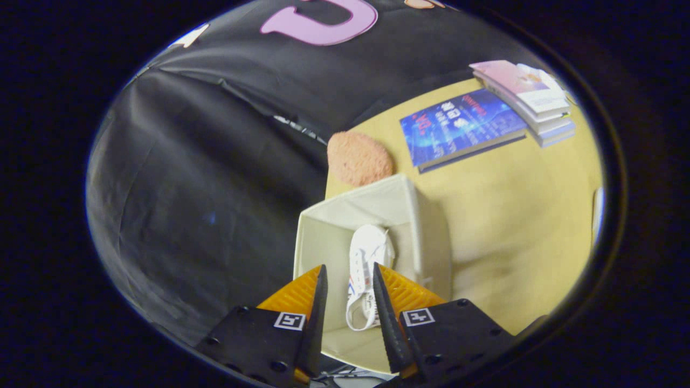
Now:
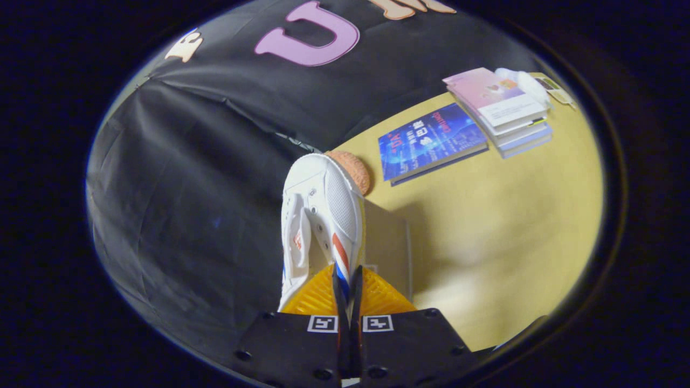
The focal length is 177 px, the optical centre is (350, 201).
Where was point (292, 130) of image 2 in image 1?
[293, 114]
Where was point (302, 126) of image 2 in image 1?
[306, 109]
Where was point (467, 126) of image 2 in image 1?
[504, 111]
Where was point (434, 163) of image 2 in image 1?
[473, 147]
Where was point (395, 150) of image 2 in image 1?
[424, 132]
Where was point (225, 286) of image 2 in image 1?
[216, 293]
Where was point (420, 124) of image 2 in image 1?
[450, 105]
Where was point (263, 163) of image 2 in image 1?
[260, 150]
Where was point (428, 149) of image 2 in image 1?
[465, 131]
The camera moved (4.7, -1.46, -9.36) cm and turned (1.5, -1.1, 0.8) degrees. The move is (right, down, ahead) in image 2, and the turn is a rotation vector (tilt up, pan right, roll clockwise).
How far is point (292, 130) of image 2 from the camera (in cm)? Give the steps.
Same point in image 1: (293, 114)
Lens distortion: too large to triangulate
Depth ≈ 73.7 cm
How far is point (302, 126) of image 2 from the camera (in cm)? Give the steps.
Same point in image 1: (306, 109)
Lens distortion: too large to triangulate
Depth ≈ 71.8 cm
